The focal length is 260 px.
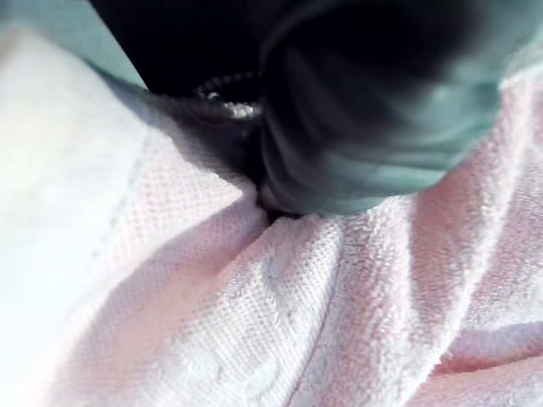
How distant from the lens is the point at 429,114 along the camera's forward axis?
2.37 inches

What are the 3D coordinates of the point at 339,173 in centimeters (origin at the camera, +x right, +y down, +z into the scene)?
(1.8, -1.2, 7.7)

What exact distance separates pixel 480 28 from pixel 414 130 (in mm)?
21

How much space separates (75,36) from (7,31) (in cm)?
2.7

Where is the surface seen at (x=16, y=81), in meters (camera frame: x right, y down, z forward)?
(-0.063, -0.032, 0.062)

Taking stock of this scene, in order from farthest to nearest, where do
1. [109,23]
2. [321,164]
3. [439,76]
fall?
[109,23] → [321,164] → [439,76]

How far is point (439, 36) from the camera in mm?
50

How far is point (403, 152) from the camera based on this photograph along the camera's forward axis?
6.9 centimetres

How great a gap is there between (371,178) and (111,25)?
0.151 m

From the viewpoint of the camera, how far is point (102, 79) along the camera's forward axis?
0.079 m

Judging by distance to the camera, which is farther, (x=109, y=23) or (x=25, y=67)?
(x=109, y=23)

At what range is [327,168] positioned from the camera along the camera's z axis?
76 millimetres

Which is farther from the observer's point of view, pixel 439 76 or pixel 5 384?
pixel 5 384

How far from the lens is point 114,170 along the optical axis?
8.2cm

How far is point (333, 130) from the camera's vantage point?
67 mm

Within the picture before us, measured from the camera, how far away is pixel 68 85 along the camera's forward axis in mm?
71

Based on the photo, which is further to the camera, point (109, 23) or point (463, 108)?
point (109, 23)

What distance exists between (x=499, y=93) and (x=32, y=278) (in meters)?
0.137

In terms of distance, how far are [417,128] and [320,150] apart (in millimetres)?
24

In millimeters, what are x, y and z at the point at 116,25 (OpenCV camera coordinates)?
(-81, -94, 130)

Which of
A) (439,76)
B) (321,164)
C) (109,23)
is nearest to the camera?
(439,76)

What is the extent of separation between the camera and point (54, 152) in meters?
0.071
